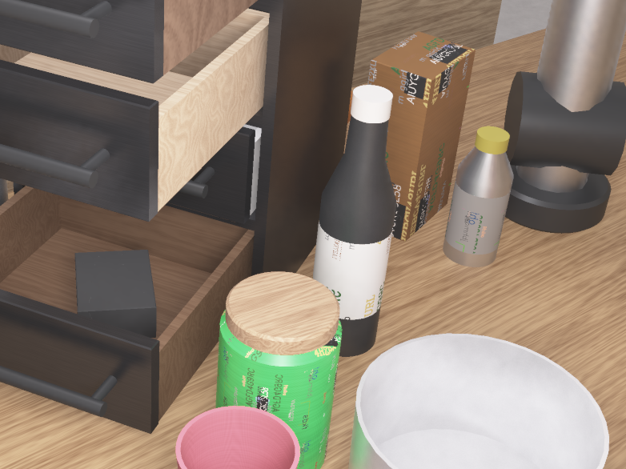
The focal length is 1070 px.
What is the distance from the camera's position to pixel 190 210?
0.893 metres

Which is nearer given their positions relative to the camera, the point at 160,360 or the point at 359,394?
the point at 359,394

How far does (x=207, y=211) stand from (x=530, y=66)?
71.6 cm

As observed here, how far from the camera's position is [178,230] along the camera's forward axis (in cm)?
95.4

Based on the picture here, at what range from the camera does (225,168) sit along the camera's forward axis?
84.4cm

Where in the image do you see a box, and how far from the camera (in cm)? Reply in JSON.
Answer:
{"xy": [423, 122], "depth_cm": 98.7}

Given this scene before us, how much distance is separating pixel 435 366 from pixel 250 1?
299 millimetres

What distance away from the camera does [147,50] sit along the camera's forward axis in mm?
627

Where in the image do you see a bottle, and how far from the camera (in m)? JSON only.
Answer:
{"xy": [479, 200], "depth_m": 0.992}

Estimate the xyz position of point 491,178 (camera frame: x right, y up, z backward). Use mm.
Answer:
(164, 52, -982)

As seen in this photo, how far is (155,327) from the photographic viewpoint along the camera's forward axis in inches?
34.53

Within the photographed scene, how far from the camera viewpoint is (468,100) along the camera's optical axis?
1340 mm

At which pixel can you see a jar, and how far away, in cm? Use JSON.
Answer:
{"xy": [282, 355], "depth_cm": 70.4}

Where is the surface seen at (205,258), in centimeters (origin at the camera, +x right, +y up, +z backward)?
(-9.6, -2.2, -95.9)

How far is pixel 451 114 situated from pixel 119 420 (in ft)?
1.464

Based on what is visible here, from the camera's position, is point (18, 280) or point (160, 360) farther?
point (18, 280)

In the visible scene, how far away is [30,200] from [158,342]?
0.251 m

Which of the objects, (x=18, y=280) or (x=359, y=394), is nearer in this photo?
(x=359, y=394)

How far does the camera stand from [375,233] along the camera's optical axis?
0.839 metres

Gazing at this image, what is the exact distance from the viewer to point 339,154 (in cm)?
103.1
